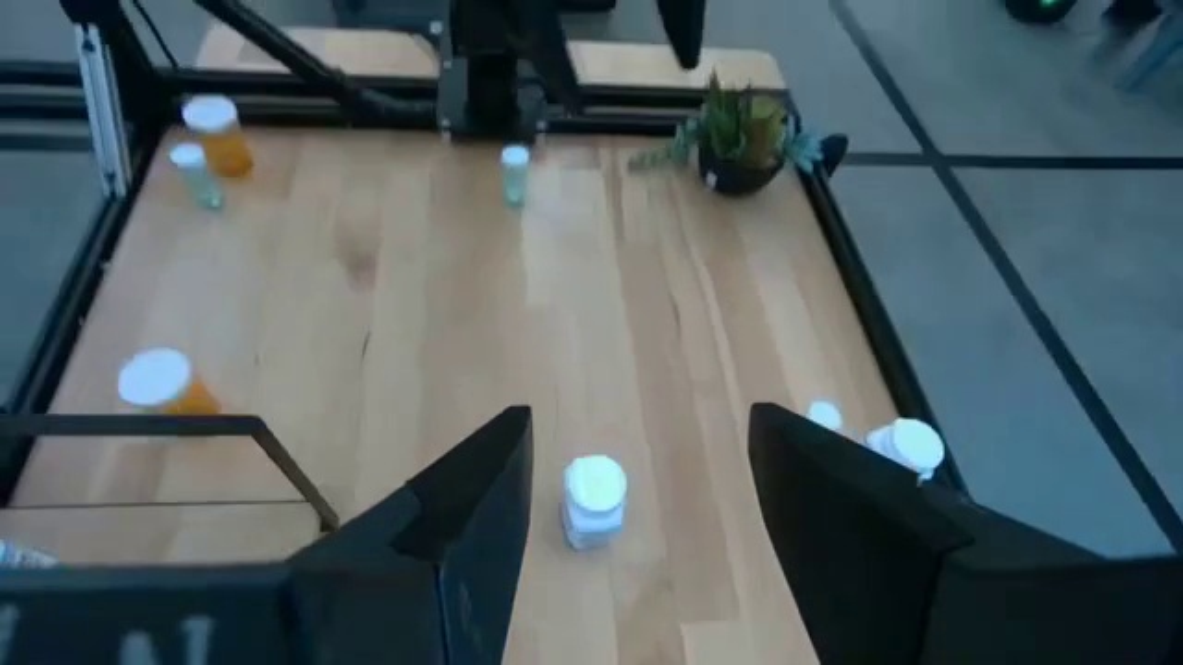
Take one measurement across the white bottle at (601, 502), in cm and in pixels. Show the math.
Real span ≈ 4.0 cm
Opposite edges: (564, 502), (623, 502)
Span in pixels = 623 - 564 = 59 px
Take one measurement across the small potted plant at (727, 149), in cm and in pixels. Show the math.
Real span ≈ 10.9 cm
Opposite edges: (716, 190), (744, 88)
Span in pixels = √((744 - 716)² + (190 - 88)²) = 106 px
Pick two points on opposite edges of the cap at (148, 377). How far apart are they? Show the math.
Real span ≈ 4.6 cm
Opposite edges: (119, 377), (189, 377)
Span in pixels = 189 - 119 = 70 px
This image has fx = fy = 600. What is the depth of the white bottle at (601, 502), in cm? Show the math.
Distance = focal length · real span / span in pixels = 600 · 4.0 / 59 = 40.7 cm
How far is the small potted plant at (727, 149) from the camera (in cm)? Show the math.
Distance = focal length · real span / span in pixels = 600 · 10.9 / 106 = 61.7 cm
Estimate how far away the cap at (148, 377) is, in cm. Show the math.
Distance = focal length · real span / span in pixels = 600 · 4.6 / 70 = 39.4 cm
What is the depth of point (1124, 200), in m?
2.171
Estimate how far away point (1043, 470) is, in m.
1.498
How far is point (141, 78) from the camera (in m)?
0.610
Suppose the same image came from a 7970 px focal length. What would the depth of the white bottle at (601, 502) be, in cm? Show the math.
Distance = focal length · real span / span in pixels = 7970 · 4.0 / 59 = 540.3 cm
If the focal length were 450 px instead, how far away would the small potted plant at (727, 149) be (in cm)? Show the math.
Distance = focal length · real span / span in pixels = 450 · 10.9 / 106 = 46.3 cm
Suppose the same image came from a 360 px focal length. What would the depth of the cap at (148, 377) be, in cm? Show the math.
Distance = focal length · real span / span in pixels = 360 · 4.6 / 70 = 23.7 cm
